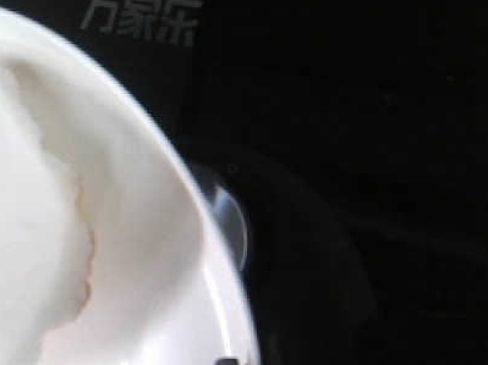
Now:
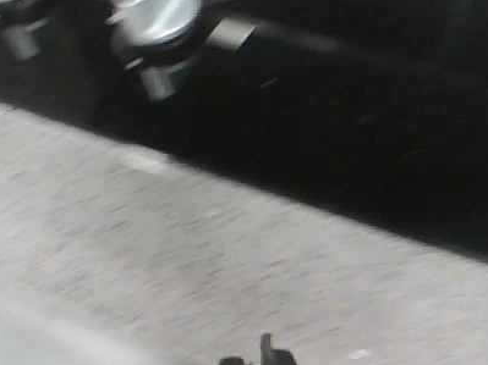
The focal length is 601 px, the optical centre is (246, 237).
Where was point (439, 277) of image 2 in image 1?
out of view
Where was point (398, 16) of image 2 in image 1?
out of view
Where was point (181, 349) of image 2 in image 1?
out of view
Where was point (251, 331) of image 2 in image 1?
out of view
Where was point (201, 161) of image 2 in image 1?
out of view
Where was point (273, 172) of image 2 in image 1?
out of view
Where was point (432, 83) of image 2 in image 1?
out of view
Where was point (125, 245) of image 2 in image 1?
out of view
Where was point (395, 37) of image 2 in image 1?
out of view
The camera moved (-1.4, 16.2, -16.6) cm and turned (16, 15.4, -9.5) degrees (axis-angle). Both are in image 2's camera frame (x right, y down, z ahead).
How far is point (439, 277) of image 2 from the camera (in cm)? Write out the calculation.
Match in image 1: out of view, so can't triangulate
Depth ≈ 26.4 cm
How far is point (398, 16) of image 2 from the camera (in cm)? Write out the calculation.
Match in image 1: out of view, so can't triangulate
Depth ≈ 31.7 cm
